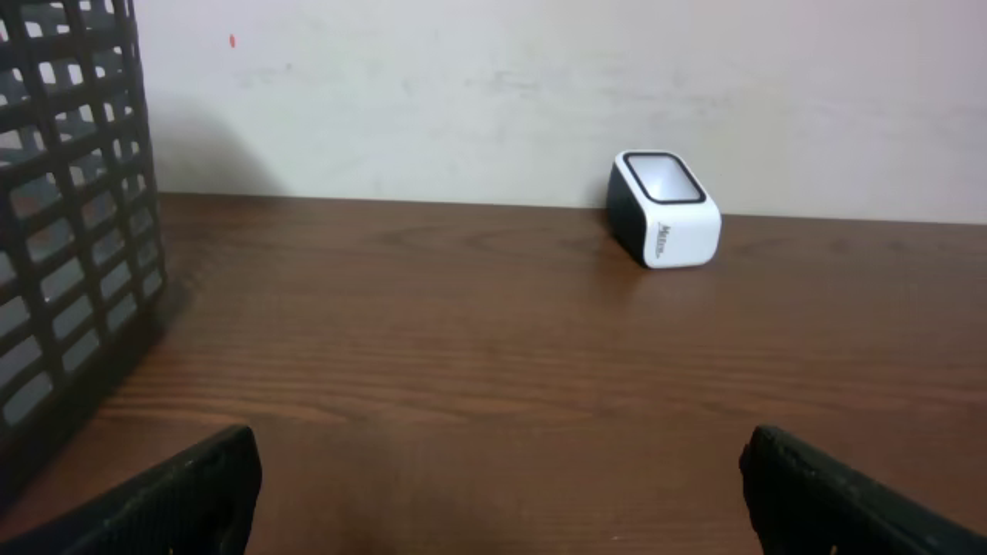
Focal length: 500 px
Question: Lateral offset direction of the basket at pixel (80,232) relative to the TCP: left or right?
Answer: left

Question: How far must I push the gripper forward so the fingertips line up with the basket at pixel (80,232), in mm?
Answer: 165

